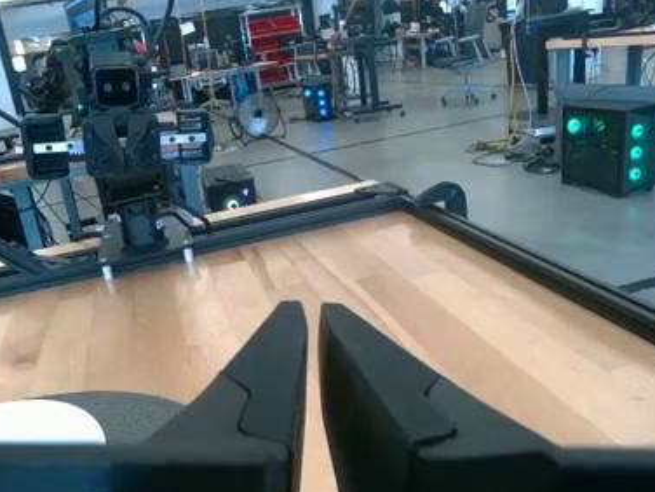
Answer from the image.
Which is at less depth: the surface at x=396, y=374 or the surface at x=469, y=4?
the surface at x=396, y=374
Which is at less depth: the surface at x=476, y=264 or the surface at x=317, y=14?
the surface at x=476, y=264
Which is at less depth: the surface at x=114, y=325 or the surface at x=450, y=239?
the surface at x=114, y=325
